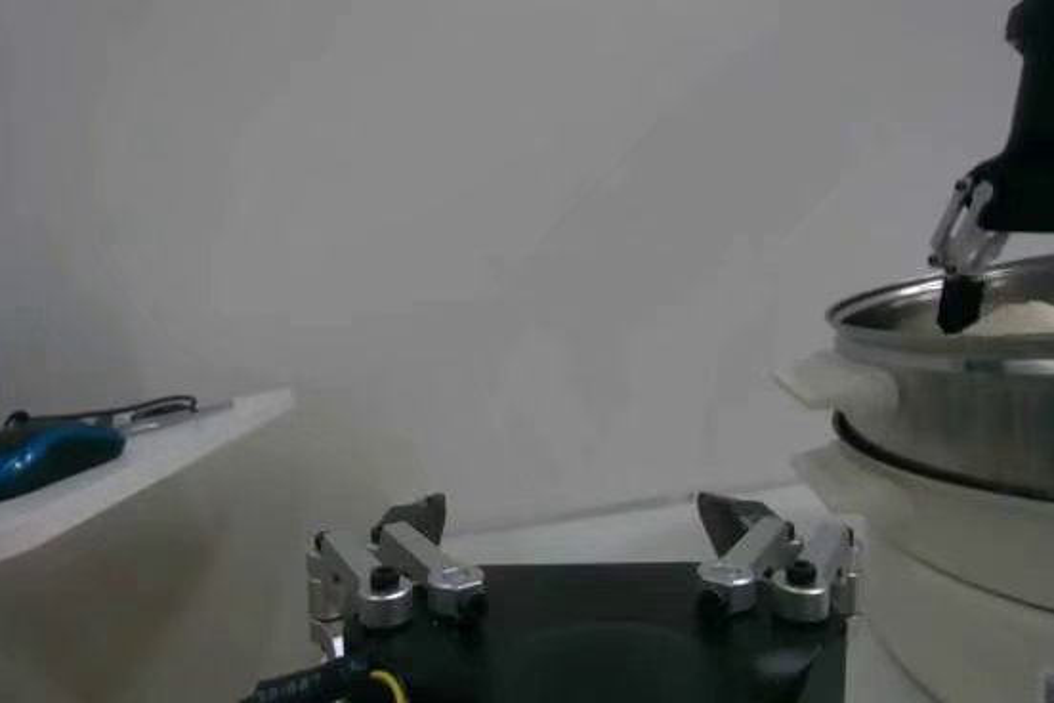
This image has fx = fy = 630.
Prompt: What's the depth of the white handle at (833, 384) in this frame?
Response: 34.4 centimetres

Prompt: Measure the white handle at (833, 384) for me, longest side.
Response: 6.3 centimetres

